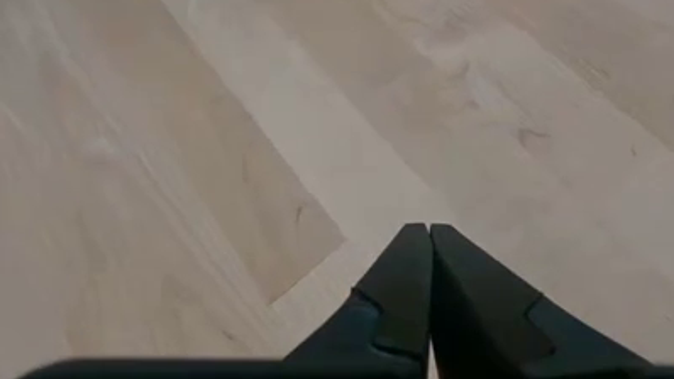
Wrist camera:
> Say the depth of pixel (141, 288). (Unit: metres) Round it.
around 0.29 m
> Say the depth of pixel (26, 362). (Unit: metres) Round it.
around 0.29 m
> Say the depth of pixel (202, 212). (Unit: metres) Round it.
around 0.30 m
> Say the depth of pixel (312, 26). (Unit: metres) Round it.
around 0.32 m
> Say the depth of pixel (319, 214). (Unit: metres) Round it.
around 0.28 m
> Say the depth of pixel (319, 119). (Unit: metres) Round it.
around 0.30 m
